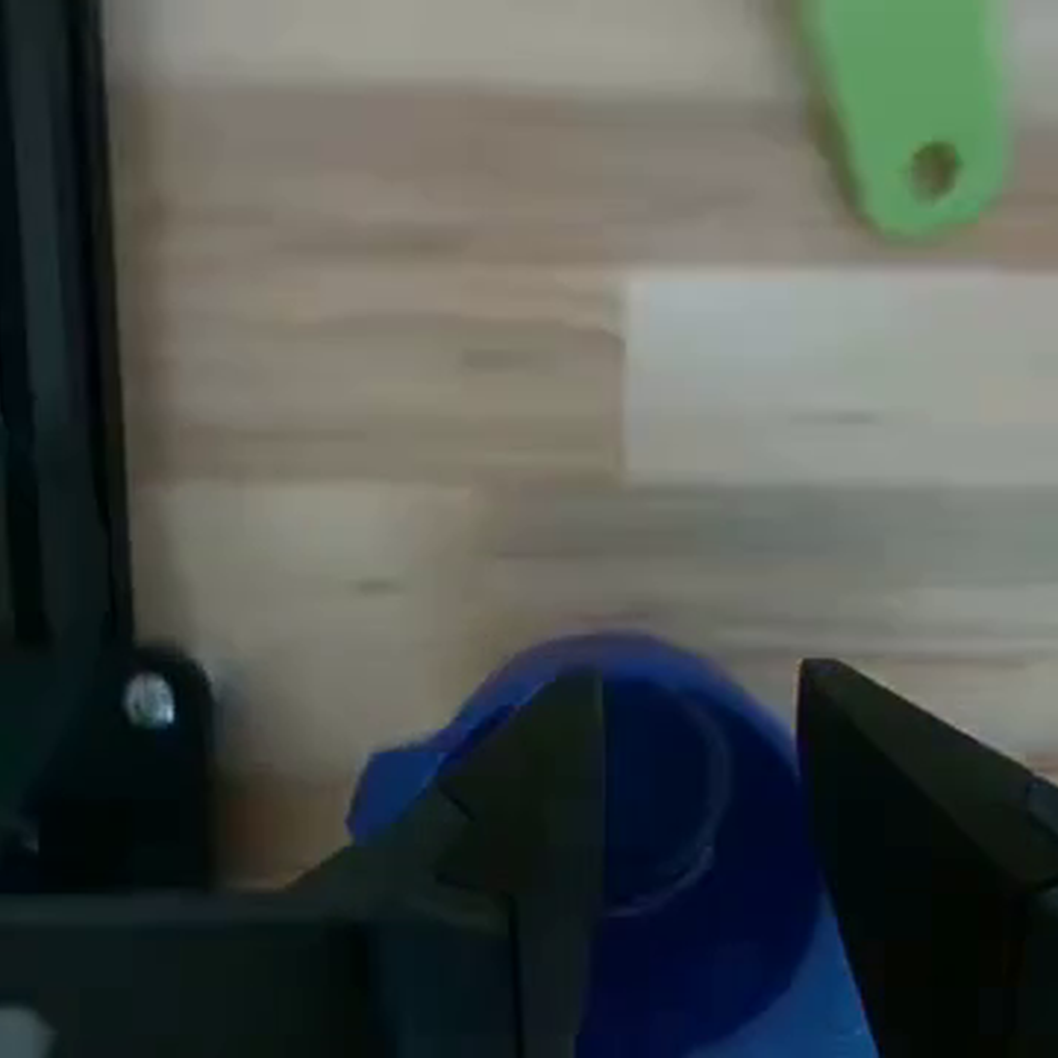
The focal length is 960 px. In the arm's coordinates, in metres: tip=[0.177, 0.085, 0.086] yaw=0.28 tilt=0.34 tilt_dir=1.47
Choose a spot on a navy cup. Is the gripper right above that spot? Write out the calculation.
Navy cup: at (633, 839)
Going straight down, the gripper lands at: (604, 614)
Gap right in the image ≈ 0.003 m
Gap up in the image ≈ -0.040 m
Image right, in the arm's axes = (cos(yaw), sin(yaw)) = (cos(0.28), sin(0.28)) = (0.961, 0.276)
Image up, in the arm's axes = (-sin(yaw), cos(yaw)) = (-0.276, 0.961)
Move = gap right · image right + gap up · image up = 0.003 · (0.961, 0.276) + (-0.040) · (-0.276, 0.961) = (0.014, -0.038) m
New position = tip + move = (0.177, 0.085) + (0.014, -0.038) = (0.191, 0.047) m
Length of the move = √(0.014² + (-0.038)²) = 0.040 m
Lined up (within 0.02 m)? 0.040 ≥ 0.02, so no
